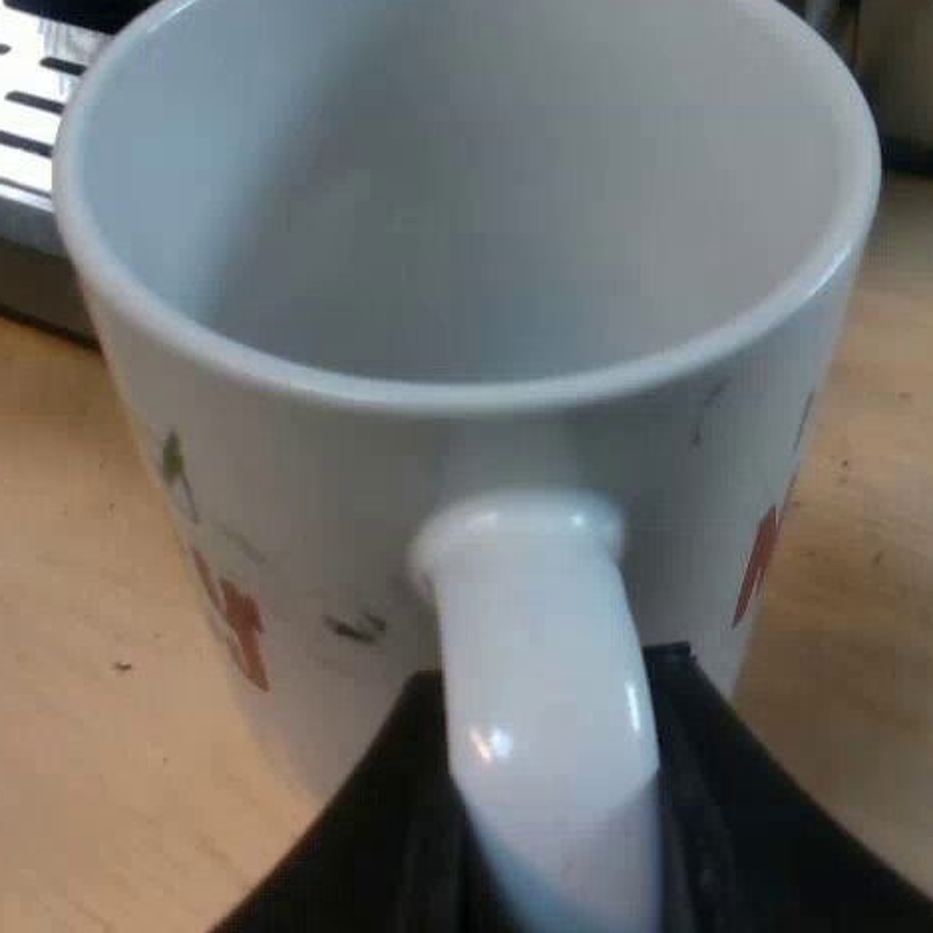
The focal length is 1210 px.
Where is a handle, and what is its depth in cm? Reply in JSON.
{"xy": [550, 723], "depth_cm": 9.0}
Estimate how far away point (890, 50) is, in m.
0.347
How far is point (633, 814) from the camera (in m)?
0.087
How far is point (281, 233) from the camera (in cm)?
16.4
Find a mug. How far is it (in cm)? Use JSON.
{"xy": [466, 271], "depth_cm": 18.1}
